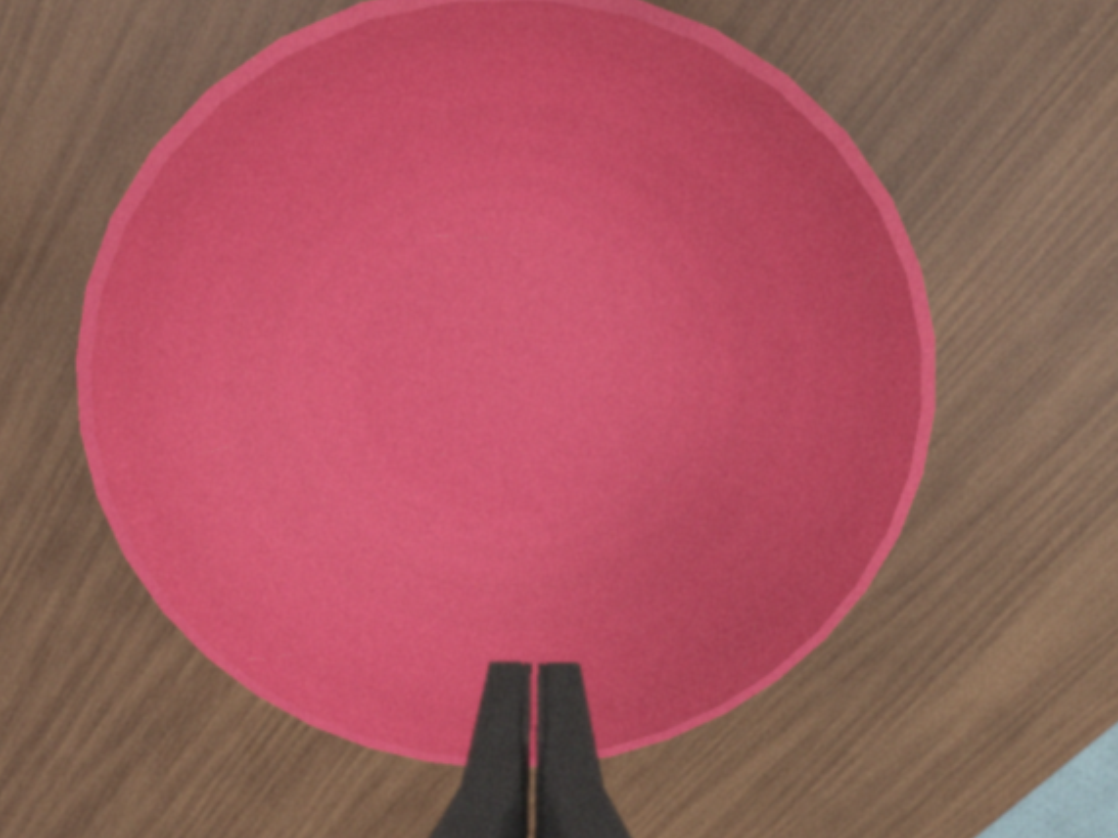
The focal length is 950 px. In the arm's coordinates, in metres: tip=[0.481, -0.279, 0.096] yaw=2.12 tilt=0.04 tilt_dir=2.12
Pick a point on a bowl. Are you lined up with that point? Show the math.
Bowl: at (506, 369)
Where the gripper would land: (520, 371)
Gap right in the image ≈ -0.003 m
Gap up in the image ≈ 0.001 m
Image right, in the arm's axes = (cos(yaw), sin(yaw)) = (cos(2.12), sin(2.12)) = (-0.522, 0.853)
Image up, in the arm's axes = (-sin(yaw), cos(yaw)) = (-0.853, -0.522)
Move = gap right × image right + gap up × image up = -0.003 × (-0.522, 0.853) + 0.001 × (-0.853, -0.522) = (0.001, -0.003) m
New position = tip + move = (0.481, -0.279) + (0.001, -0.003) = (0.482, -0.282) m
Length of the move = √(0.001² + (-0.003)²) = 0.003 m
Lined up (within 0.02 m)? 0.003 < 0.02, so yes
